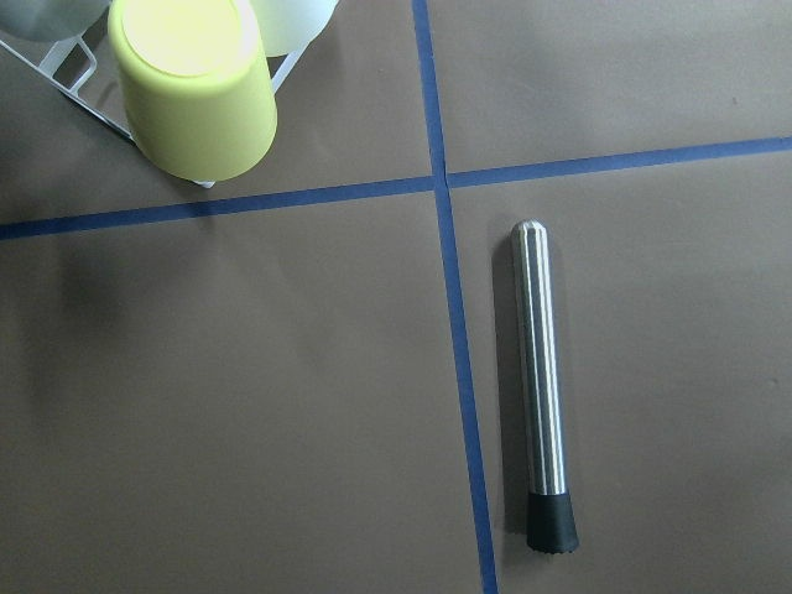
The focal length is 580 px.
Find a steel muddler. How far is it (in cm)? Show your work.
Pixel: (540, 395)
Edge pixels: (520, 223), (554, 553)
Apparent size = √((554 − 520)² + (553 − 223)²) = 332 px
Real size ≈ 20.6 cm
Distance = focal length × real size / apparent size = 580 × 20.6 / 332 = 36.0 cm
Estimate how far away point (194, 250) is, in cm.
37.6
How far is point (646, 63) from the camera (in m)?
0.386
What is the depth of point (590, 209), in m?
0.383
